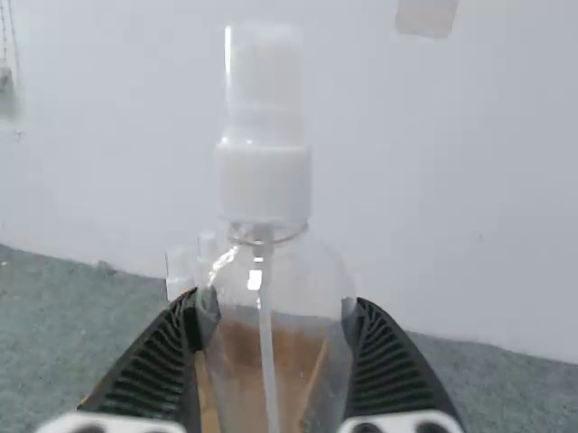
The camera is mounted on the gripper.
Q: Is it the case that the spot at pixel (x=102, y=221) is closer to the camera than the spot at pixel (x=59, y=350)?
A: no
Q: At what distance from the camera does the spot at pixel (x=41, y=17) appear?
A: ~56.0 cm
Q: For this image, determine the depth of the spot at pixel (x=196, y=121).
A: ~54.1 cm
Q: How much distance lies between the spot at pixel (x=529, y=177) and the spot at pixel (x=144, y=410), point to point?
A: ~47.8 cm
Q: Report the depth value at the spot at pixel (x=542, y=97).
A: ~42.7 cm
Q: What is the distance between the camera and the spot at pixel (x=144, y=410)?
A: ~7.9 cm
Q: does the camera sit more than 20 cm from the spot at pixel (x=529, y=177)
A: yes
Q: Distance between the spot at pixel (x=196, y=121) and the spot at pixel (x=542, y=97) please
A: ~40.6 cm
